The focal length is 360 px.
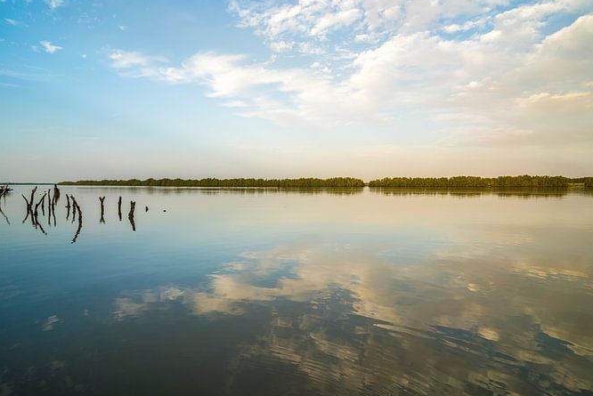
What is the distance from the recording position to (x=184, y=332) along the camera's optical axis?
24.3 feet

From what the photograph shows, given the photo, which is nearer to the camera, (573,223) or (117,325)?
(117,325)

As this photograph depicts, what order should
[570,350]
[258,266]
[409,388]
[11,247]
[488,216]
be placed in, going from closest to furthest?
[409,388]
[570,350]
[258,266]
[11,247]
[488,216]

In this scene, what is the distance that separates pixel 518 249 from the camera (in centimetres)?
1666

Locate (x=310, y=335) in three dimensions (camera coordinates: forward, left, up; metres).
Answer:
(7.25, -0.28, -2.73)

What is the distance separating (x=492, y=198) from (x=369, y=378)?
68811 millimetres

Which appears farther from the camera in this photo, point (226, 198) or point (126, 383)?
point (226, 198)

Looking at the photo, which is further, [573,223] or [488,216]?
[488,216]

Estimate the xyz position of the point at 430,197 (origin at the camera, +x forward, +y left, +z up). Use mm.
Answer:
(67730, -25192, 101)

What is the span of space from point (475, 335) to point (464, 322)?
686mm

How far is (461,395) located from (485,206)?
43598 millimetres

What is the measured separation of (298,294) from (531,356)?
215 inches

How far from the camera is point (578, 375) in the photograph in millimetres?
5682

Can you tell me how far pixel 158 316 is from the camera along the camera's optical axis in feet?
27.4

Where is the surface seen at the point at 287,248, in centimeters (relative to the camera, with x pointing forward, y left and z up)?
(1709, 43, -240)

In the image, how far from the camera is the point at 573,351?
6508 millimetres

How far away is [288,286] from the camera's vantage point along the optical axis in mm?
10859

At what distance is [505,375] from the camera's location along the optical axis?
18.7 feet

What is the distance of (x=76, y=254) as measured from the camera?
52.2 ft

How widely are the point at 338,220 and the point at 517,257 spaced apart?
15.4m

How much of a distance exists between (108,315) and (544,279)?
12641mm

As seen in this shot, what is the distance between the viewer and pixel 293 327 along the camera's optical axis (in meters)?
7.67

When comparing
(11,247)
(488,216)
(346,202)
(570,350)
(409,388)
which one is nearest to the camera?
(409,388)
